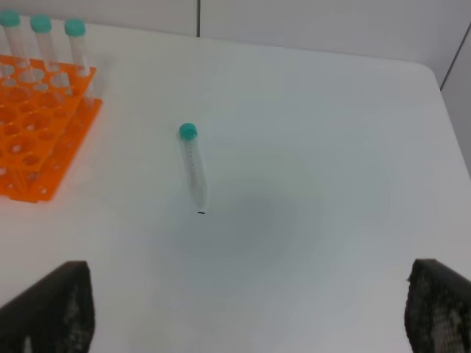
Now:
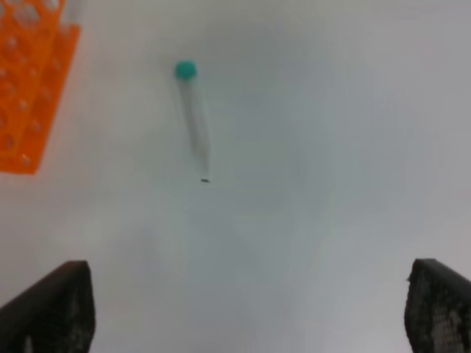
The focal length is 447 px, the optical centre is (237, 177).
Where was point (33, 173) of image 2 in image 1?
[47, 202]
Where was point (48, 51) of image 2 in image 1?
[75, 107]
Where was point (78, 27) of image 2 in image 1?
[100, 100]
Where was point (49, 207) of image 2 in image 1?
[59, 228]
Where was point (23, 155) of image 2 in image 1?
[40, 187]
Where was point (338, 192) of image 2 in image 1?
[325, 222]
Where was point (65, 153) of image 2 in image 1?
[78, 188]
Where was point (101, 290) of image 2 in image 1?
[101, 300]
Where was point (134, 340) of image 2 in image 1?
[131, 346]
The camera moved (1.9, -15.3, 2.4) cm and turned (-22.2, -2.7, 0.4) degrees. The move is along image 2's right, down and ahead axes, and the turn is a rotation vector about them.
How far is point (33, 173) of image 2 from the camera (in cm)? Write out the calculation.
Same point in image 1: (47, 202)
Lens distortion: small
Corrected for the turn = (47, 202) rotated by (22.2, 2.7, -0.4) degrees = (62, 26)
Disparity in y = 26 − 173 = -147 px
Pixels from centre = 26 − 177 = -151 px
Depth = (focal length × move down − pixels from centre × move ahead) ÷ disparity = (447 × (-15.3) − (-151) × 2.4) ÷ (-147) = (-6839.1 − (-362.4)) ÷ (-147) = -6476.7 ÷ (-147) = 44.1 cm
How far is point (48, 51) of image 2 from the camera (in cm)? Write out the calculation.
Same point in image 1: (75, 107)
Lens distortion: small
Corrected for the turn = (75, 107) rotated by (22.2, 2.7, -0.4) degrees = (75, -88)
Disparity in y = -88 − 51 = -139 px
Pixels from centre = -88 − 177 = -265 px
Depth = (focal length × move down − pixels from centre × move ahead) ÷ disparity = (447 × (-15.3) − (-265) × 2.4) ÷ (-139) = (-6839.1 − (-636)) ÷ (-139) = -6203.1 ÷ (-139) = 44.6 cm
